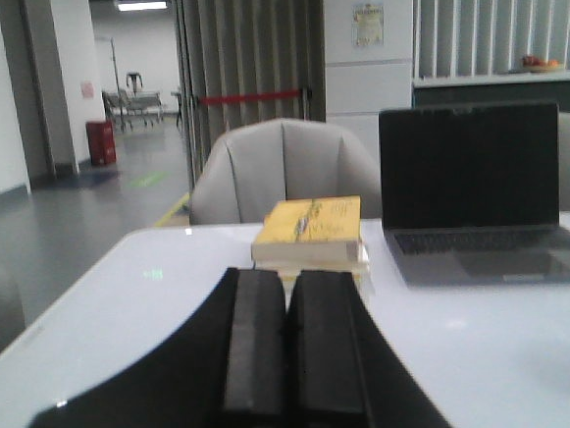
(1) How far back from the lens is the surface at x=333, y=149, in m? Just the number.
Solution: 1.193
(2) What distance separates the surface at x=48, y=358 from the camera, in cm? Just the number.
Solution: 52.9
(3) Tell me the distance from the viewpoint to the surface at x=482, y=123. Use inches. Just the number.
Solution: 32.0
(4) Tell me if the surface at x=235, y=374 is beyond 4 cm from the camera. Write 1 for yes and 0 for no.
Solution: 1
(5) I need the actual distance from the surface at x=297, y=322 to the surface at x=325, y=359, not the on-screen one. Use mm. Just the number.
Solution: 13
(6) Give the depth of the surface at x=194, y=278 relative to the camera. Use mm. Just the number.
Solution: 714
